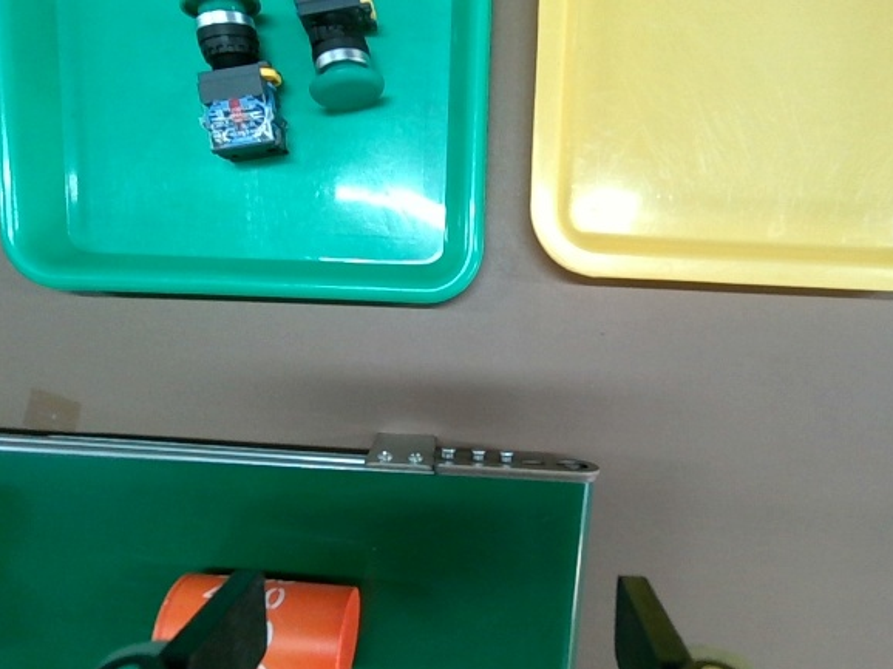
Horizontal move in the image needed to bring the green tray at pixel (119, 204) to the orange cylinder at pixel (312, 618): right.
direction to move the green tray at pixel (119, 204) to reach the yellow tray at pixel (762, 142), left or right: right
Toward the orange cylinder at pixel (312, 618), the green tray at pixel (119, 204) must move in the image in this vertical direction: down.
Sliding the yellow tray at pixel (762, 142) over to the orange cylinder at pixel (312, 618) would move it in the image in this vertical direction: down.
